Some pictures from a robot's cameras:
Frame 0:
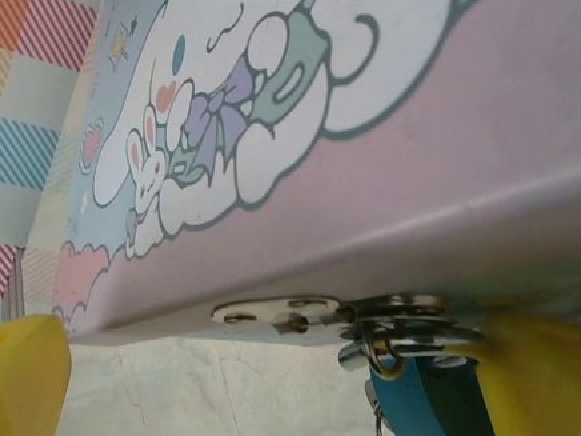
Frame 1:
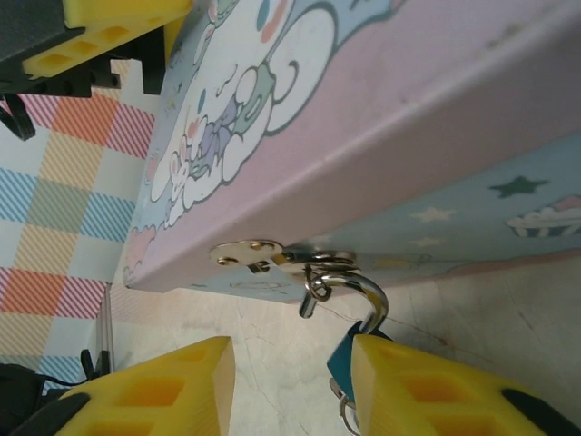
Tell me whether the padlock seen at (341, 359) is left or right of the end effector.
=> Right, judging by the image.
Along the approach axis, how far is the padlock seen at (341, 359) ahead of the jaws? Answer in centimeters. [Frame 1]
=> Around 0.9cm forward.
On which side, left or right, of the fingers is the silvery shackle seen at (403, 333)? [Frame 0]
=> I'm going with right.
